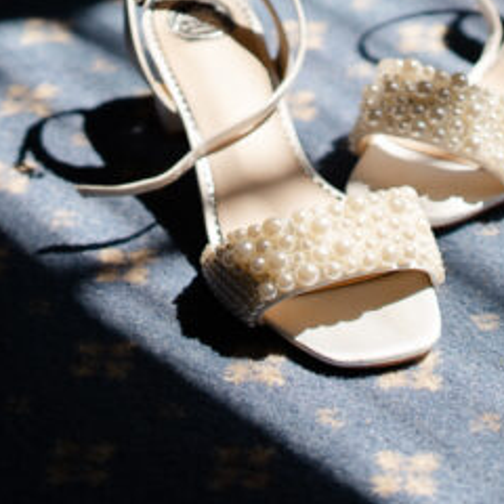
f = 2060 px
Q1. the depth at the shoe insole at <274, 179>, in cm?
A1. 86.0 cm

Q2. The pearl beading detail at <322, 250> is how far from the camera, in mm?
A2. 793 mm

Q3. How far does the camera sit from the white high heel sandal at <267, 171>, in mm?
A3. 863 mm

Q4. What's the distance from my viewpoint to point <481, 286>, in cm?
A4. 83.9 cm

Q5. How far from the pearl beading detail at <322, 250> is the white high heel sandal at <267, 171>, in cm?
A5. 8.0 cm

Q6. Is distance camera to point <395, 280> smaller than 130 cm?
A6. yes

